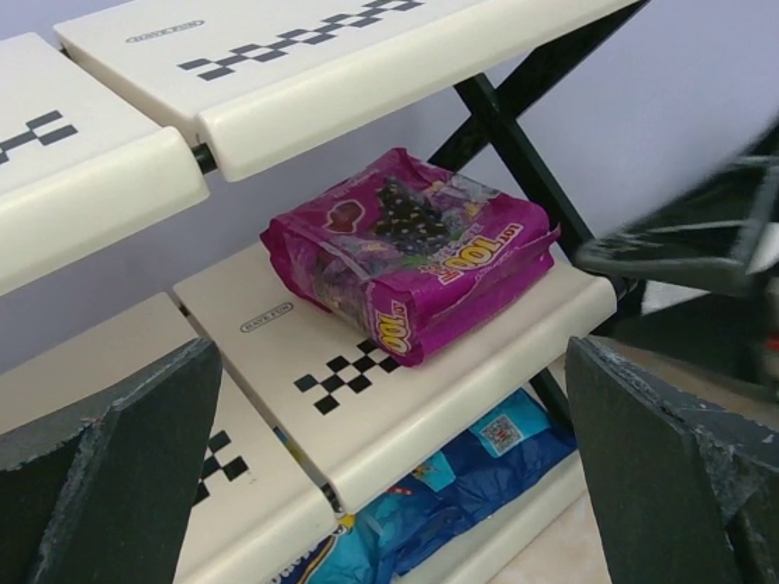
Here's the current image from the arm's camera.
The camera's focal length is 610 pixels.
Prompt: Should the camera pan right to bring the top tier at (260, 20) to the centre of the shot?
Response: no

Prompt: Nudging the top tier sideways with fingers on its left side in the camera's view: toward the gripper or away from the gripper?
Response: toward the gripper

